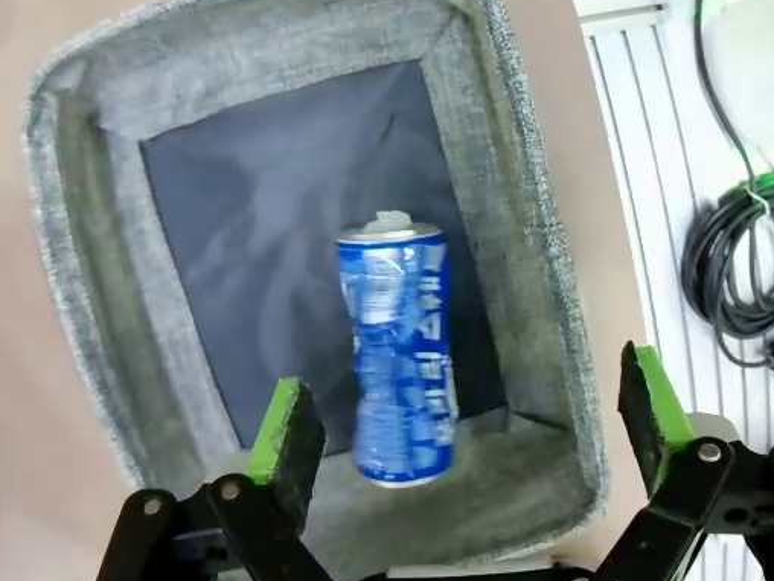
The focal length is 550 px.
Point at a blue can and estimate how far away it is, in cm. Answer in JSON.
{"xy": [392, 260], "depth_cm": 24.5}
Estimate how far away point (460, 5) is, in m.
0.254
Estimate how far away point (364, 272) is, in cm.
24.7
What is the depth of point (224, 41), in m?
0.261
